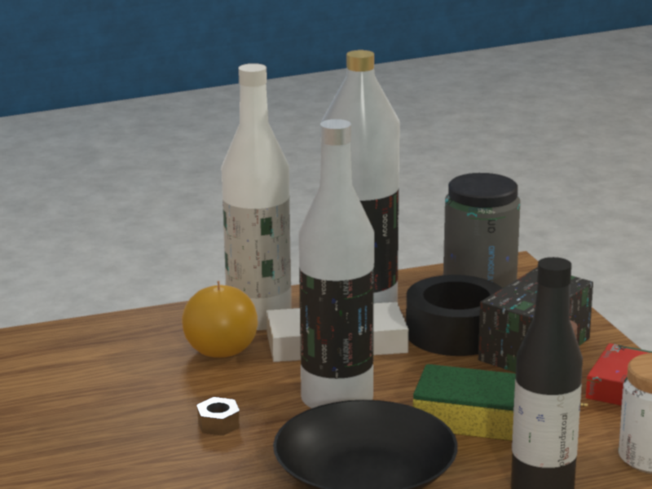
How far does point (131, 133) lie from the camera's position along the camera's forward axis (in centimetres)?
449.6

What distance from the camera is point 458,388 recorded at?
155.6 centimetres

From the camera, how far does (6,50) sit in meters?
4.575

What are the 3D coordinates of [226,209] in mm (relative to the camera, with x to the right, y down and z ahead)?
(-112, -40, 1736)

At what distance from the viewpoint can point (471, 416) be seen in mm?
1537

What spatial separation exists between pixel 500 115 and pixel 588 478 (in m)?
3.219

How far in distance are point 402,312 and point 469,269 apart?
3.81 inches

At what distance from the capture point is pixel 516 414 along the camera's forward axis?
1.419 m

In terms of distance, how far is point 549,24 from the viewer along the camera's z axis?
5.369 meters

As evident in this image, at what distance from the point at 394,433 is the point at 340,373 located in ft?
0.296

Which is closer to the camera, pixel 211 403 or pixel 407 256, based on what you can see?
pixel 211 403

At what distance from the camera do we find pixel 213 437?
5.087 feet

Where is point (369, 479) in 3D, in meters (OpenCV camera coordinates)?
(0.041, 0.223, 1.467)

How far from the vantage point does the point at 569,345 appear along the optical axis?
54.37 inches

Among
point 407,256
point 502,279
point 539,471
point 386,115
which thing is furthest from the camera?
point 407,256

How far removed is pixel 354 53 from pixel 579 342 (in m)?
0.409

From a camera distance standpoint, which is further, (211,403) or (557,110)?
(557,110)

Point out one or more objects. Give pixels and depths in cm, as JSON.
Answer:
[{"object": "jar", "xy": [482, 227], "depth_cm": 180.9}, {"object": "nut", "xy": [218, 416], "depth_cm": 154.7}]
